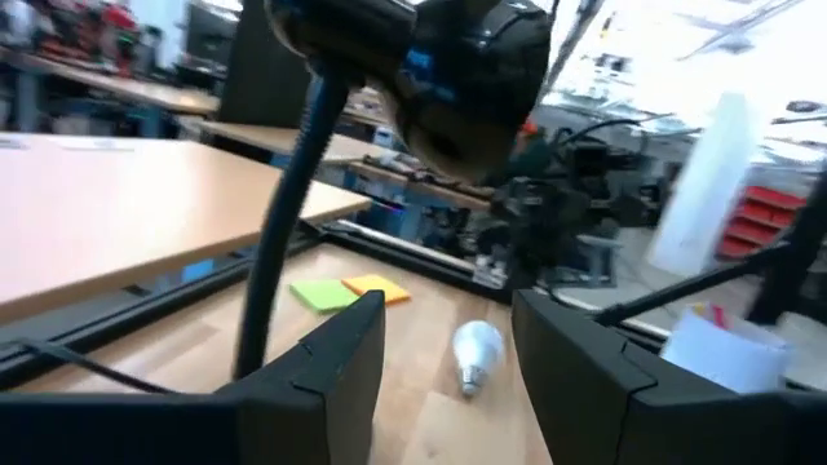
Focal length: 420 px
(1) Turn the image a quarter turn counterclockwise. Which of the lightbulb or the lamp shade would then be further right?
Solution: The lightbulb.
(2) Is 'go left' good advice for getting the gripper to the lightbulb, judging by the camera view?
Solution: No.
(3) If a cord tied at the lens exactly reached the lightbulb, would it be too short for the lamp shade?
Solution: No.
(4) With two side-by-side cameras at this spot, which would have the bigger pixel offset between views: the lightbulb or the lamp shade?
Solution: The lamp shade.
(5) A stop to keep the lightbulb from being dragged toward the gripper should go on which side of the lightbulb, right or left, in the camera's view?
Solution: Left.
